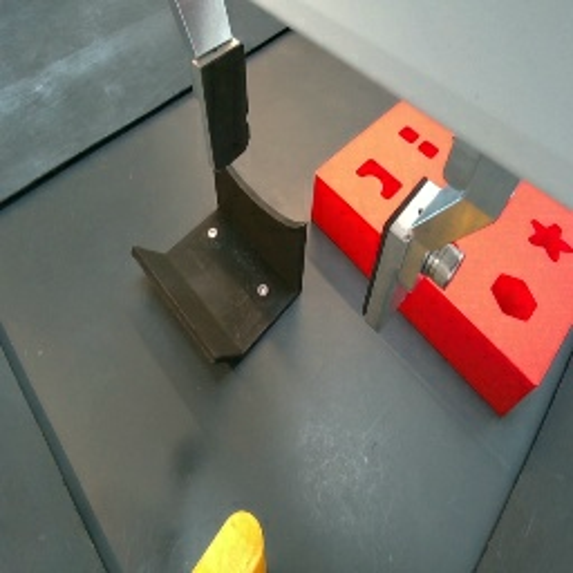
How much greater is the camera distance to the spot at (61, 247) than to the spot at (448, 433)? It's 78mm farther away.
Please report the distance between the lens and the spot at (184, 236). Around 364mm.
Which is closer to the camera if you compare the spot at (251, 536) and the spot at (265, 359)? The spot at (251, 536) is closest.
